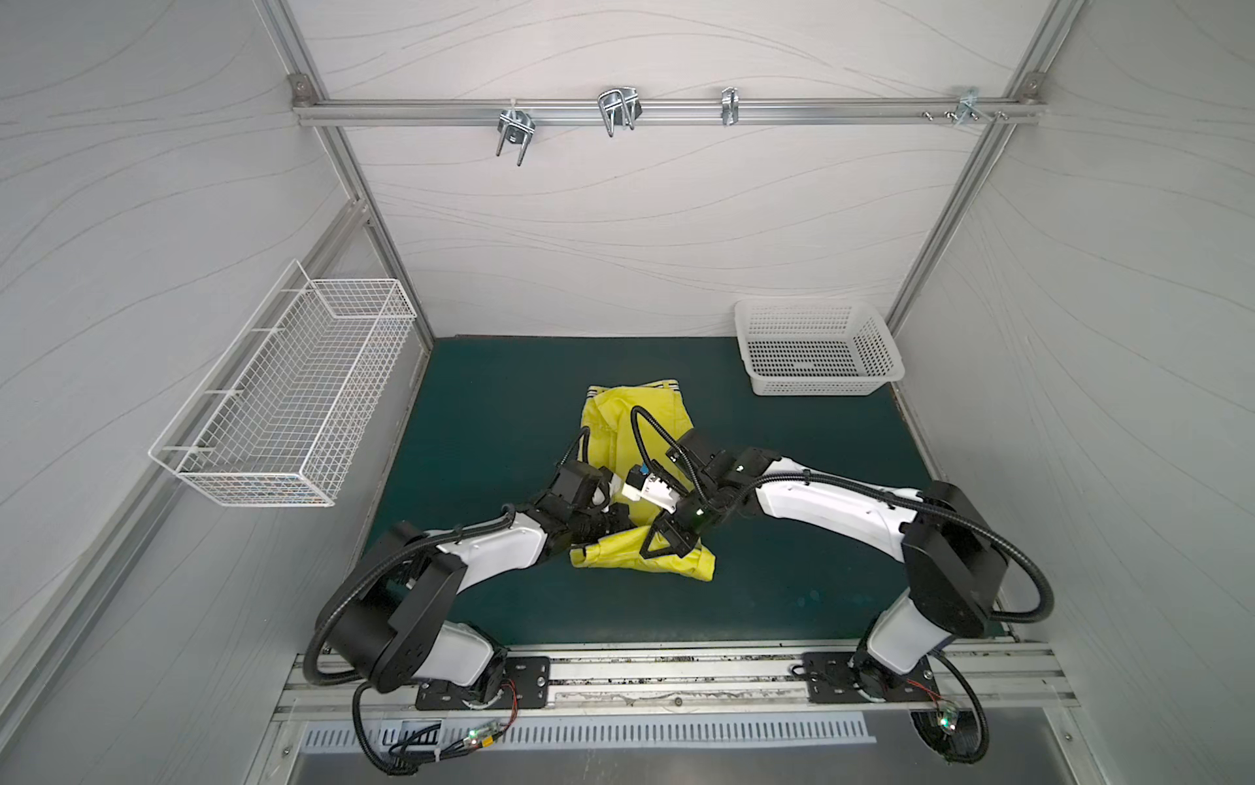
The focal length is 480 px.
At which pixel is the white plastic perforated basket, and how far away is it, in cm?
(845, 348), 121.4 cm
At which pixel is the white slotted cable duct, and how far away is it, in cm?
(516, 731), 71.5 cm
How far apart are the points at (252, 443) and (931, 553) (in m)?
0.836
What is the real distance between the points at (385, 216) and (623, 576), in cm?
86.1
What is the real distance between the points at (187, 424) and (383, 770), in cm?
53.8
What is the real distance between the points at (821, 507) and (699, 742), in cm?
44.4
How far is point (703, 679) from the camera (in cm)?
76.7
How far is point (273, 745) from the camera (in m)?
0.709
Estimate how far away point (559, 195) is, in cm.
97.3
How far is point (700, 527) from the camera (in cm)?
72.1
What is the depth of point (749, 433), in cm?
111.9
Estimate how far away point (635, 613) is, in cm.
81.3
